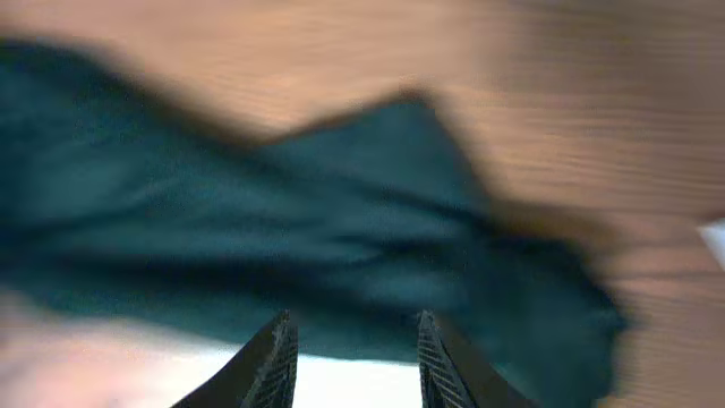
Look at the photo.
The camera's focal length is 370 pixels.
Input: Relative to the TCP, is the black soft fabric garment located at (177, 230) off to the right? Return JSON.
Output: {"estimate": false}
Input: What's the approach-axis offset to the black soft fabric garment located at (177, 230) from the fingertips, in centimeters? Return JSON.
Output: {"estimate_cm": 19.9}
